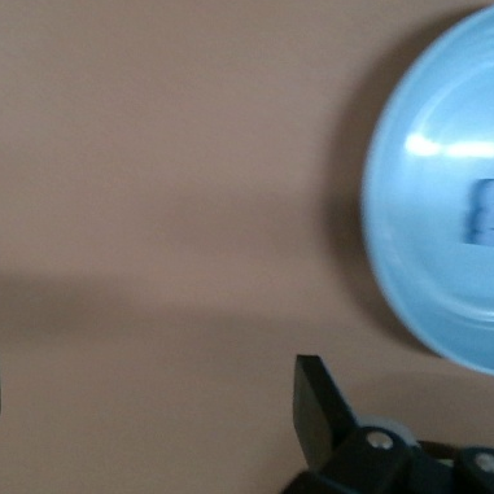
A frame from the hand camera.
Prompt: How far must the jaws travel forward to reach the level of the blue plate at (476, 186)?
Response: 10.9cm

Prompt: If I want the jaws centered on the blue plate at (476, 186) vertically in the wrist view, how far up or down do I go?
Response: 5.4cm up

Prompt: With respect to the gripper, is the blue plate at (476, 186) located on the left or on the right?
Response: right

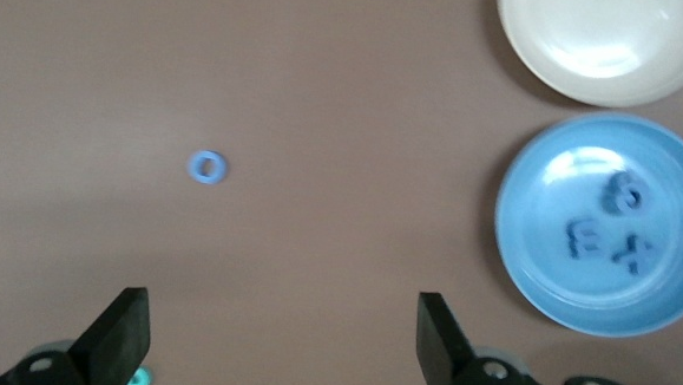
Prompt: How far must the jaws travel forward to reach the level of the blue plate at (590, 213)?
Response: 25.0cm

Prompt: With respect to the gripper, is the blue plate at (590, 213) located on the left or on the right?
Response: right

